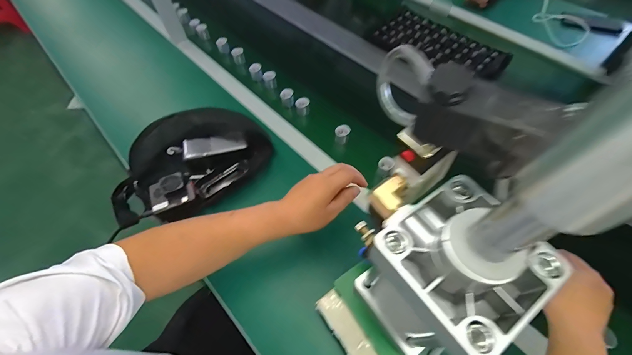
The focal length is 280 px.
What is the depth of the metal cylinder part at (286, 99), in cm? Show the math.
Edges: (287, 88), (287, 108)
True size ≈ 5.0 cm
Apparent size = 108 − 88 = 20 px
Distance = focal length × true size / apparent size = 280 × 5.0 / 20 = 70.0 cm
